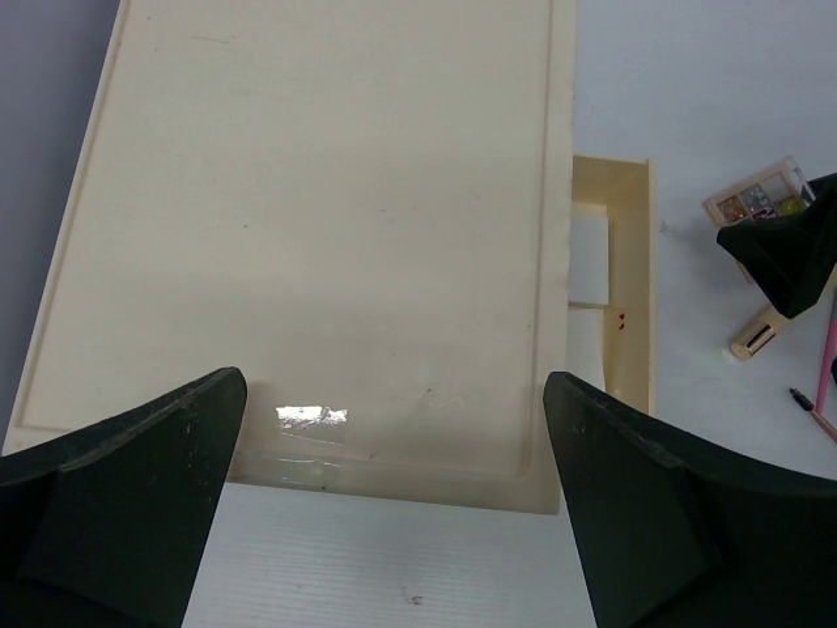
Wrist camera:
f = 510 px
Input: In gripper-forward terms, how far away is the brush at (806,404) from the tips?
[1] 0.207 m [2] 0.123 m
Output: 2
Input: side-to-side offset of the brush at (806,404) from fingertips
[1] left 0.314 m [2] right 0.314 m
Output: 2
